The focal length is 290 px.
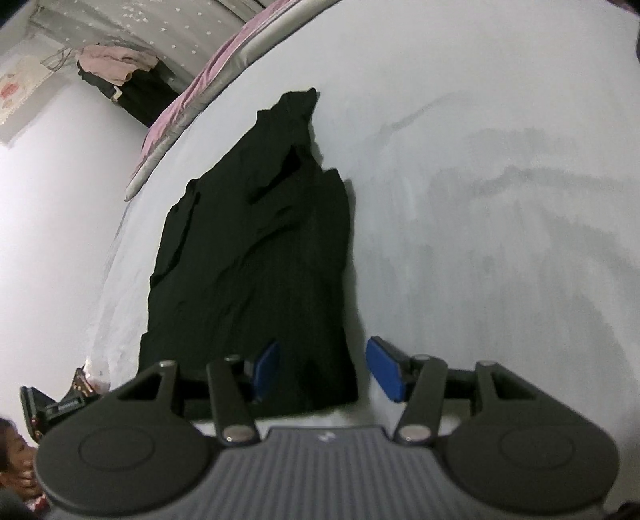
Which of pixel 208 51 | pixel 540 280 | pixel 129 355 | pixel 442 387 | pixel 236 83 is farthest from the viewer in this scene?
pixel 208 51

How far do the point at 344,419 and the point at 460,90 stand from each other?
0.879ft

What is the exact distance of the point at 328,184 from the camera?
25.0cm

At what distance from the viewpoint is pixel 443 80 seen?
217 millimetres

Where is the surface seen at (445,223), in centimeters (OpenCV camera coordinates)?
(7.4, -3.0, 17.1)

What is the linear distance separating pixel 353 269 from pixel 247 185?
0.217 metres

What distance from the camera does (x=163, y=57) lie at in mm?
1735

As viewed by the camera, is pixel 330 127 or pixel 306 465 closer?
pixel 306 465

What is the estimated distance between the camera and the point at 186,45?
65.58 inches

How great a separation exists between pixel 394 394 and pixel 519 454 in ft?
0.183

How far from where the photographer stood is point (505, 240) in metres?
0.142

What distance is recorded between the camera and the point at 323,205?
0.795ft

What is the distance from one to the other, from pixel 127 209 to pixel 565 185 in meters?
1.701

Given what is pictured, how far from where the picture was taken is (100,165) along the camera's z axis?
1.666 metres

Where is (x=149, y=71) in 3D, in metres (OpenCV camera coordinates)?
(-1.476, -1.695, 1.732)

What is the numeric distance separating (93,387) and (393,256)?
28.03 inches

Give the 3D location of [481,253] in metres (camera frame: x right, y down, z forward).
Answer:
(0.087, -0.011, 0.150)

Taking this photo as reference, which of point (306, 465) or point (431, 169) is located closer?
point (306, 465)

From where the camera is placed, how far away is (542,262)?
12.5 cm

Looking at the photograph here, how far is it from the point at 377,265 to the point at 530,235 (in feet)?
0.325

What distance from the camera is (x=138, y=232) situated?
2.621 feet

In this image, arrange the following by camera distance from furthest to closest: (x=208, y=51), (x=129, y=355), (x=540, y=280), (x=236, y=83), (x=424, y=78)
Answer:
(x=208, y=51) → (x=236, y=83) → (x=129, y=355) → (x=424, y=78) → (x=540, y=280)

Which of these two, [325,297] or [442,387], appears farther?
[325,297]
